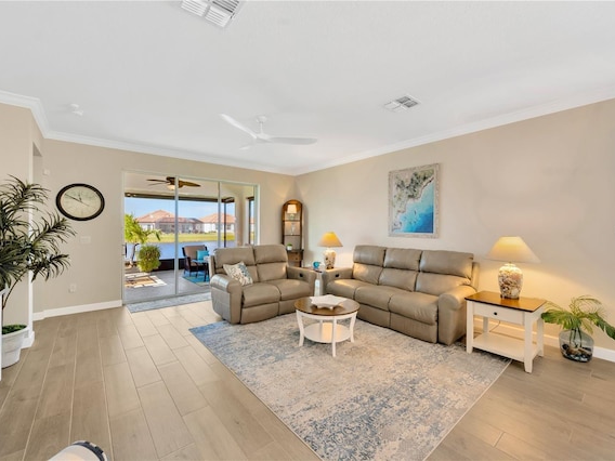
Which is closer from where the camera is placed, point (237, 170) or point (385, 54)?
point (385, 54)

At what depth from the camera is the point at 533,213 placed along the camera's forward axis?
328 centimetres

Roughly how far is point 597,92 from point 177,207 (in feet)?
20.4

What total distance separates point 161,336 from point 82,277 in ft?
6.83

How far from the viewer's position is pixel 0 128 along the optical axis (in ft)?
9.71

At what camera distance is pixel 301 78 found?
262cm

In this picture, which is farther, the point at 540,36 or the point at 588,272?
the point at 588,272

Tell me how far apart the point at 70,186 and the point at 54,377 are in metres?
3.05

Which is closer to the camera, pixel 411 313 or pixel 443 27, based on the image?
pixel 443 27

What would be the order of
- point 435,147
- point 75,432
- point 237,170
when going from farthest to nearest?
point 237,170 → point 435,147 → point 75,432

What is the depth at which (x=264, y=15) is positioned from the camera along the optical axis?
1854mm

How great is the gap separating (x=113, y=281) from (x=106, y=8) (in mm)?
4218

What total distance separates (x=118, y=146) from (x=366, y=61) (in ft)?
14.5

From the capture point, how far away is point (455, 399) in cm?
223

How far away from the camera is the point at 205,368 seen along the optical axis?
271 centimetres

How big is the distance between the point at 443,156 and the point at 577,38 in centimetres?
208

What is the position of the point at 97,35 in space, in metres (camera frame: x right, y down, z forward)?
(-1.54, -1.44, 2.06)

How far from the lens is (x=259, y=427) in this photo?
1.93 m

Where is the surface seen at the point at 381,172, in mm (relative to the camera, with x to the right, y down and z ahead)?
(1321, -1033, 4952)

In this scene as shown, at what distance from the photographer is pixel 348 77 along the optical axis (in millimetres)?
2602

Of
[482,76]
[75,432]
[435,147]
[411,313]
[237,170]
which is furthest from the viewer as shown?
[237,170]

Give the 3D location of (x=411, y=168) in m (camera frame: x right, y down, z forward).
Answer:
(1.68, -1.00, 4.47)

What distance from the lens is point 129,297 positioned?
5.25 m
